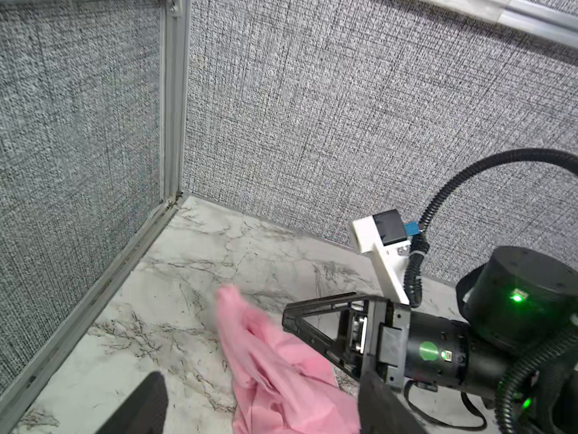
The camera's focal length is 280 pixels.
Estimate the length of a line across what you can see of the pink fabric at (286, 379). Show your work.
Physical span ≈ 15.8 cm
Endpoints: (232, 388), (332, 373)
Span in the image = √((332 − 232)² + (388 − 373)²) = 101 px
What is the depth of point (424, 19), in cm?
45.1
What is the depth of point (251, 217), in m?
0.692
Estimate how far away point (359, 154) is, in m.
0.601
